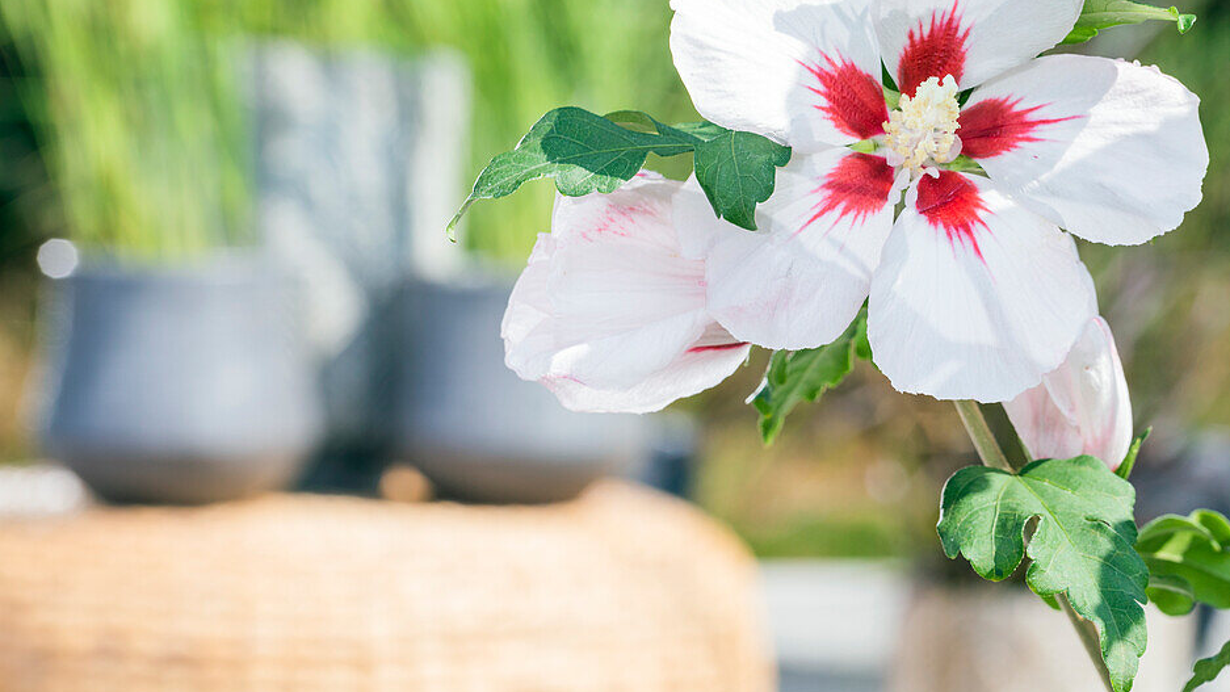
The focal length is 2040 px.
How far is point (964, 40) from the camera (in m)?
0.413
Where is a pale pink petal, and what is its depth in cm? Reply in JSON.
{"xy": [1092, 145], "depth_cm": 39.8}
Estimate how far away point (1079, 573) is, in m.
0.391
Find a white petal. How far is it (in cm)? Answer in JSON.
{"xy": [779, 32], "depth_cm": 40.1}
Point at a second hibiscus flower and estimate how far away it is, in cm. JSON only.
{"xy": [940, 149], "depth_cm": 41.2}
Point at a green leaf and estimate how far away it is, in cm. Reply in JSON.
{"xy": [625, 152], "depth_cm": 38.3}
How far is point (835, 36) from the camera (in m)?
0.407
